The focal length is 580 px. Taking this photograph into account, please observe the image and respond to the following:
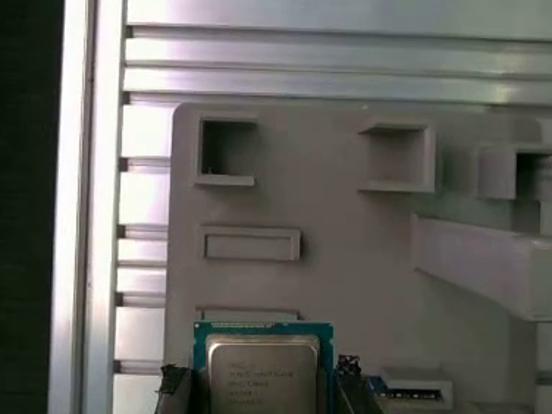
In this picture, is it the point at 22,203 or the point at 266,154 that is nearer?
the point at 266,154

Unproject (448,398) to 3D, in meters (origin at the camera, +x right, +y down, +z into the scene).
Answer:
(0.093, 0.103, 0.329)

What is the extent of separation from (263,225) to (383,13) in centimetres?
14.6

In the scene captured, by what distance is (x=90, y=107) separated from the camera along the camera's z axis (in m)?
0.338

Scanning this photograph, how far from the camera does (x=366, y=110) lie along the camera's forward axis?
1.125 feet

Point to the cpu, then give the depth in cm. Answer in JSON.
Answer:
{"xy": [263, 391], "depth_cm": 15.4}

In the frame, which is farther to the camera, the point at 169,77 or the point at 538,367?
the point at 538,367

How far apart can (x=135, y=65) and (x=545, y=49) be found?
249 mm

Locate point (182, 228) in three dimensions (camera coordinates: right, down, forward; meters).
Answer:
(-0.054, 0.012, 0.335)

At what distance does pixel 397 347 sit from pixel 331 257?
0.065 meters

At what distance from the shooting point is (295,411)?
155 mm

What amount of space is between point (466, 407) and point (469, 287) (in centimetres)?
11.7

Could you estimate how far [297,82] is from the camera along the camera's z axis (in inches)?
13.62

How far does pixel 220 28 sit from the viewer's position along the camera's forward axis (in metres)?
0.341

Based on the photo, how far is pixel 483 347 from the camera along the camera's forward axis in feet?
1.163

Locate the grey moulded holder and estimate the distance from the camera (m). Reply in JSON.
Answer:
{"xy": [347, 242], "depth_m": 0.344}

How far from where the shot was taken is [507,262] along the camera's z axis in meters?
0.220

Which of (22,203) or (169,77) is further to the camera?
(22,203)

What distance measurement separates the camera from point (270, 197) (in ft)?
1.112
